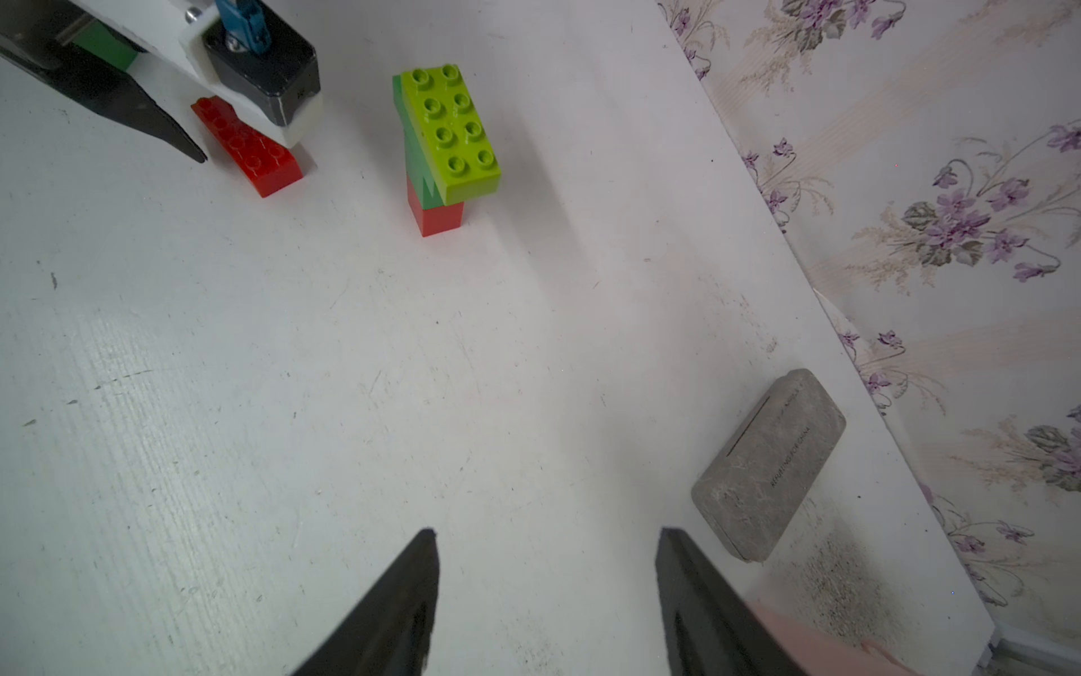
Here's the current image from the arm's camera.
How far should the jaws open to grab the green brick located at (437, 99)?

Looks like 3.4 cm.

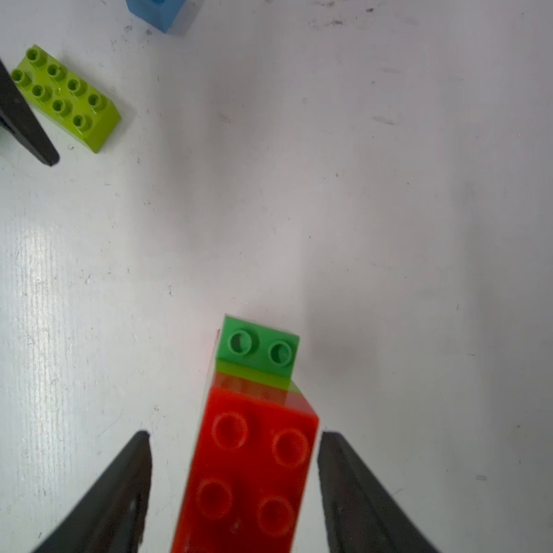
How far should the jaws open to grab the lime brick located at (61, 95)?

Looks like 3.2 cm.

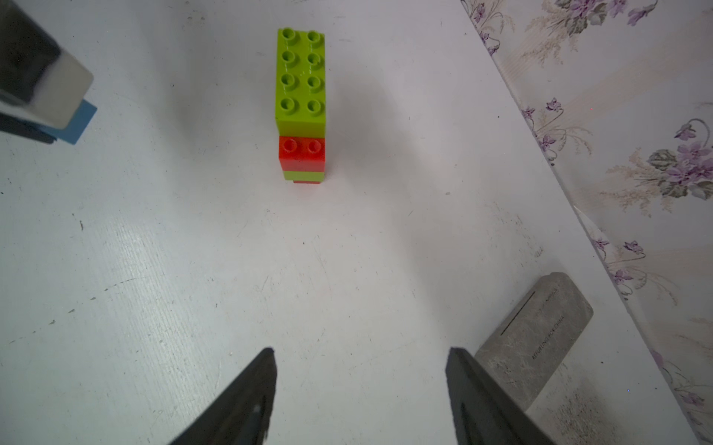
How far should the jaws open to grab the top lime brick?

Looks like 3.4 cm.

